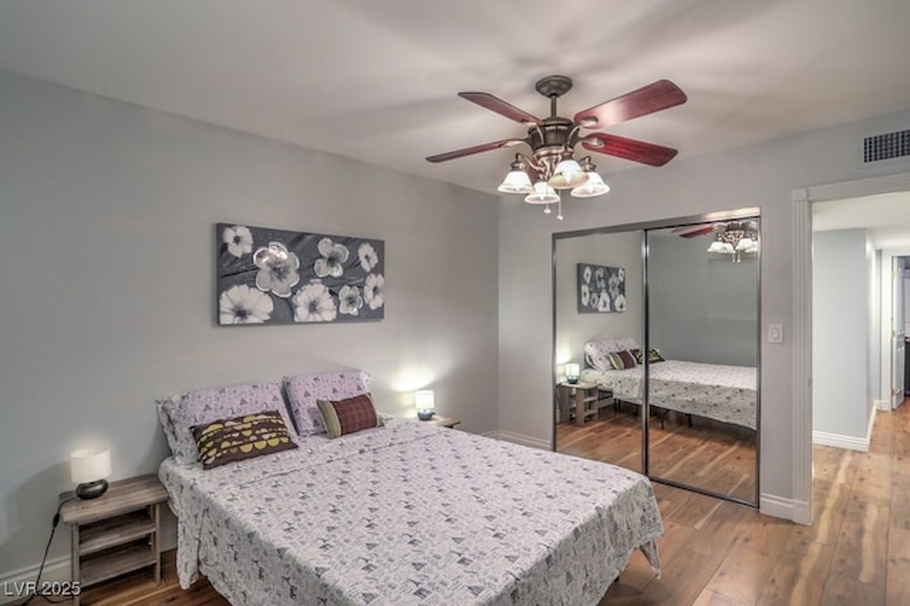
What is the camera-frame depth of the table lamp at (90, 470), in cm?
241.2
